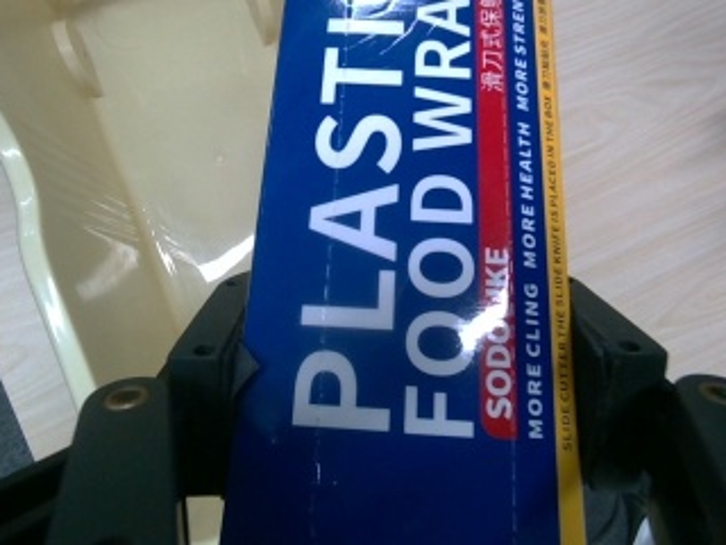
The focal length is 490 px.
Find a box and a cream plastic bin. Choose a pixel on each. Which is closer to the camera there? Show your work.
Box: pixel (404, 446), depth ≈ 7.6 cm
Cream plastic bin: pixel (114, 87), depth ≈ 34.9 cm
Comparison: 7.6 < 34.9
Closer to the camera: box
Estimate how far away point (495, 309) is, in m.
0.08
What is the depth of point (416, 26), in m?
0.10
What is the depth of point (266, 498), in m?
0.07
